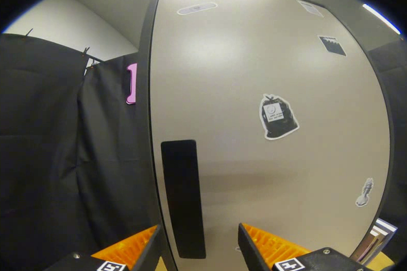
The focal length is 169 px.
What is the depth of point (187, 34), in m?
0.155
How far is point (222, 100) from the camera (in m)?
0.160
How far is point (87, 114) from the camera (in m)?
0.924
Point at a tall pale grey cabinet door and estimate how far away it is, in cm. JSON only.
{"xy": [295, 175], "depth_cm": 16.2}
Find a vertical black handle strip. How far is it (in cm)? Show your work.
Pixel: (183, 199)
Edge pixels: (167, 201), (200, 198)
Size in the image = sqrt((200 - 167)^2 + (201 - 198)^2) = 33 px
Physical size ≈ 3.5 cm
Depth = focal length * physical size / size in the image = 169 * 3.5 / 33 = 17.9 cm
